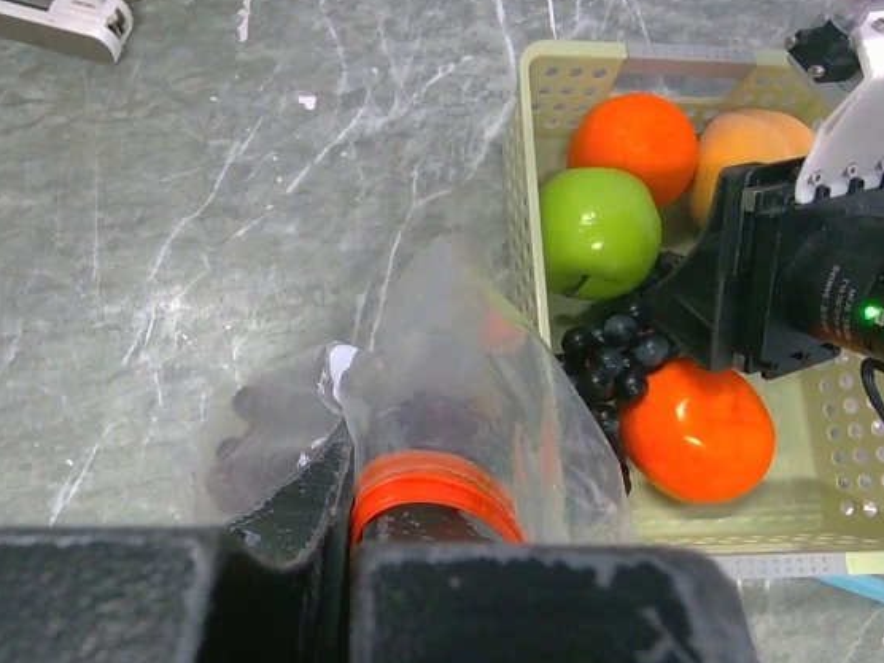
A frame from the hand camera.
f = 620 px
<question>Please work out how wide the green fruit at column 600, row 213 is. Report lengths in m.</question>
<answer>The green fruit at column 600, row 213: about 0.068 m.</answer>
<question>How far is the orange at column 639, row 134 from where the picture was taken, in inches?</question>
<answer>14.3 in from the camera.</answer>
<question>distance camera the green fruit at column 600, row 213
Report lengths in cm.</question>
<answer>About 34.2 cm.</answer>
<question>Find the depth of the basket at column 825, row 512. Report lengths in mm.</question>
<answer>Roughly 382 mm.</answer>
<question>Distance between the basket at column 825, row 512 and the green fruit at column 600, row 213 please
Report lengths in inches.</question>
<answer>About 9.4 in apart.</answer>
